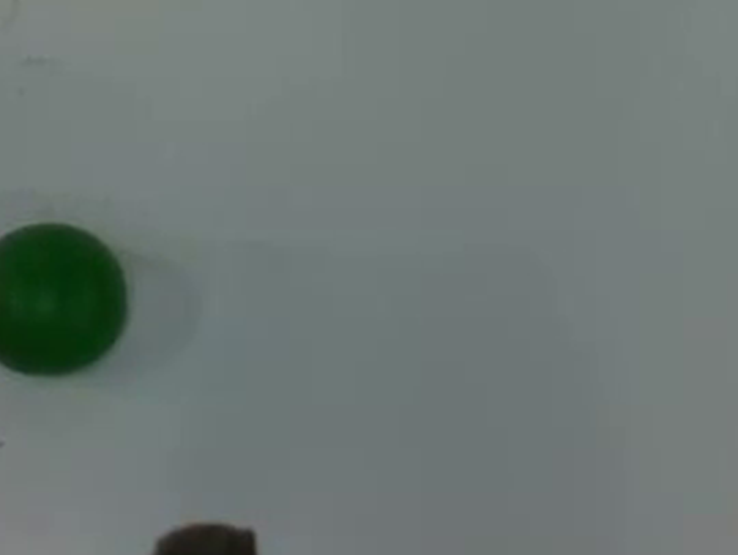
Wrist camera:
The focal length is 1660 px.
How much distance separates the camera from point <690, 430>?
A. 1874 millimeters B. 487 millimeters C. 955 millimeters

B

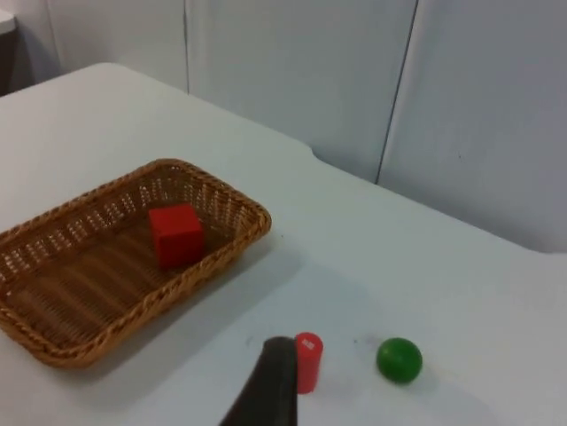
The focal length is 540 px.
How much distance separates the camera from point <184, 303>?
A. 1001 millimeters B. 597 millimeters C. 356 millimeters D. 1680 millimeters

B

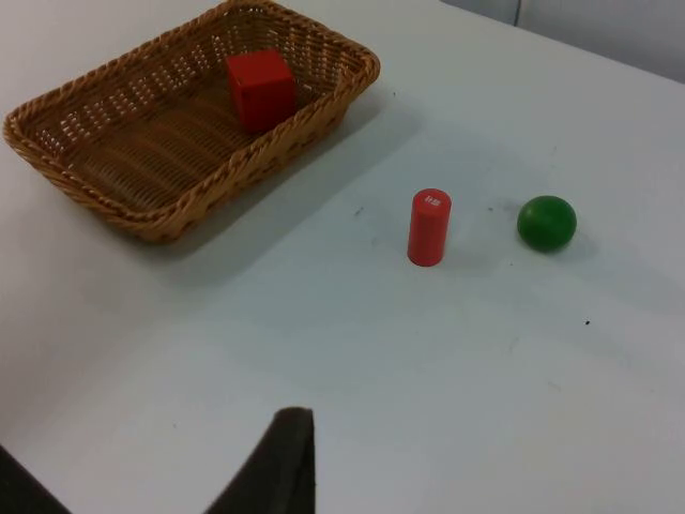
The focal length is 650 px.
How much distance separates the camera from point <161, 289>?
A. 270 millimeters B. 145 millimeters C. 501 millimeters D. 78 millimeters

C

